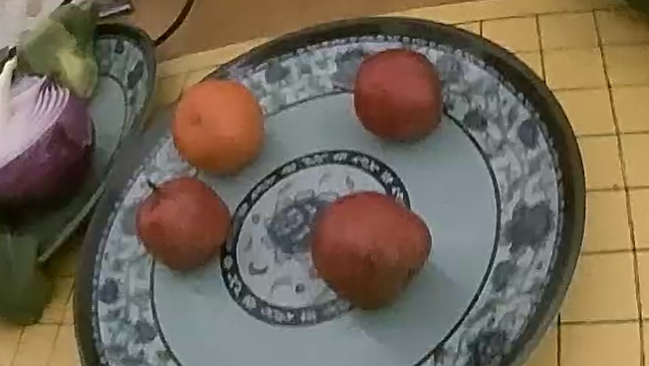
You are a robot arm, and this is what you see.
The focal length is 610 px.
Prompt: Which piece, left or right, would the orange located at column 215, row 118 land in if the picture were sliced top to bottom at a point between the orange located at column 215, row 118 and the cut red onion?
Response: right

Prompt: Turning the picture 90 degrees clockwise into portrait, which half would hold the orange located at column 215, row 118, the top or bottom?
Response: top

